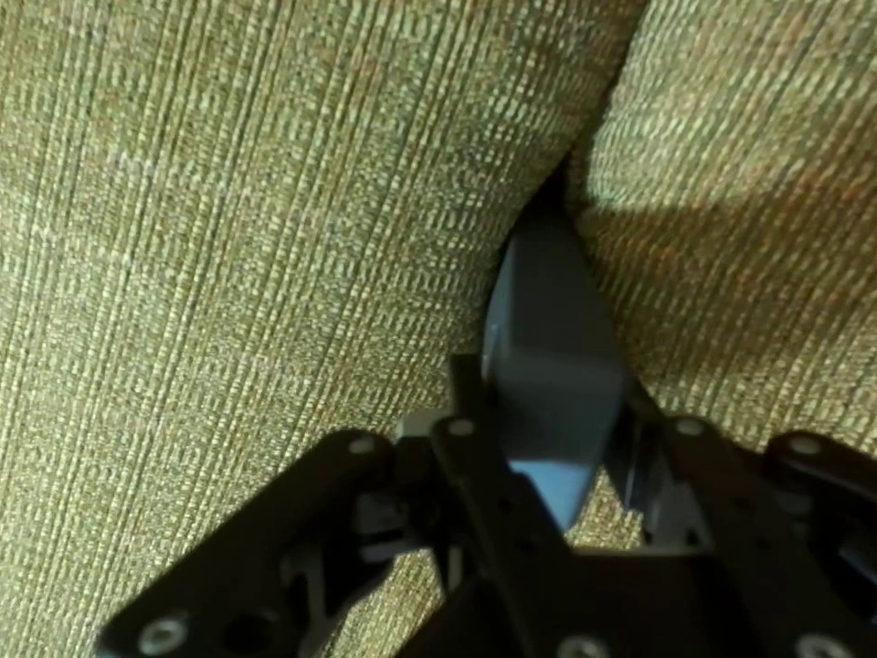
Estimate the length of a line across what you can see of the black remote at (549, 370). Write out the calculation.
Actual size ≈ 2.9 cm
Opposite edges: (495, 390), (617, 346)
Size in the image = sqrt((617 - 495)^2 + (390 - 346)^2) = 130 px
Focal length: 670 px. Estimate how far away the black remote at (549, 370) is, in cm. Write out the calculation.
Depth = focal length * actual size / size in the image = 670 * 2.9 / 130 = 14.9 cm
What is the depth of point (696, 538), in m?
0.100
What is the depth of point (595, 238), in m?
0.211
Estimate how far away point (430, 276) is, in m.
0.210
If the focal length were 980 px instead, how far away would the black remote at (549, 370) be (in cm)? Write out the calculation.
Depth = focal length * actual size / size in the image = 980 * 2.9 / 130 = 21.9 cm
